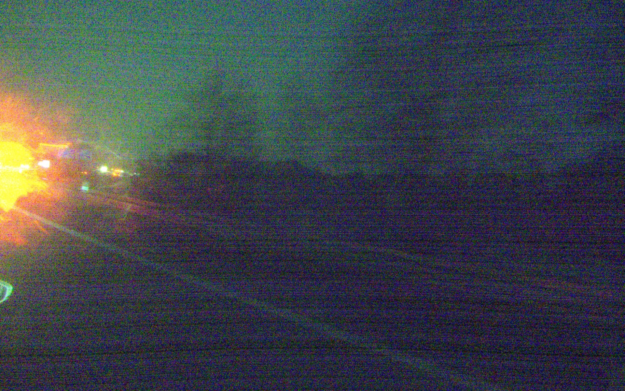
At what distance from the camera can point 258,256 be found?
29.5ft

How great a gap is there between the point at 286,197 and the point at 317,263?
7.56 metres

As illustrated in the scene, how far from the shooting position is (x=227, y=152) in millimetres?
16352

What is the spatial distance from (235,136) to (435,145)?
1068cm

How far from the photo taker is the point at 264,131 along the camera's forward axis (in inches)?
645

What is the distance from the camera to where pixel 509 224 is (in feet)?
34.2

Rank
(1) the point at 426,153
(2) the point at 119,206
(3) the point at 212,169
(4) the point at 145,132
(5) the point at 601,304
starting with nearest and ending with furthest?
(5) the point at 601,304 → (1) the point at 426,153 → (2) the point at 119,206 → (3) the point at 212,169 → (4) the point at 145,132

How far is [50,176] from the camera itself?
216ft

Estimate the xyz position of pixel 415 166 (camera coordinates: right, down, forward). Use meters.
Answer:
(3.20, -1.14, 10.11)

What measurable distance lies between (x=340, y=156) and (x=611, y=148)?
8.43m

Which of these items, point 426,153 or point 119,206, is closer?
point 426,153

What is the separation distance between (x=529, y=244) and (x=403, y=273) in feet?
17.5

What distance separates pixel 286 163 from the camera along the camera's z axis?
1570cm

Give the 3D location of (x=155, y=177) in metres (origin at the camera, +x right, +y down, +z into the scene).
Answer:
(-11.90, -1.91, 24.13)

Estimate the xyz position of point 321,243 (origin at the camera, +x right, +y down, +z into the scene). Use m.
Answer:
(0.19, 0.96, 8.16)

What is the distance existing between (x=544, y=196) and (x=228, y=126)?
42.6 ft

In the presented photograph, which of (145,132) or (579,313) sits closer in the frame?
(579,313)

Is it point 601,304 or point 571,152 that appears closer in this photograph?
point 601,304

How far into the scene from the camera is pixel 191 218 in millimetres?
10949

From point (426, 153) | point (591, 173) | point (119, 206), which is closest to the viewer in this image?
point (591, 173)

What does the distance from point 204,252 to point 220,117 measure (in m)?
8.24

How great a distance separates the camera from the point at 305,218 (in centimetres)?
1330

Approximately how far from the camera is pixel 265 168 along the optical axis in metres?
17.1
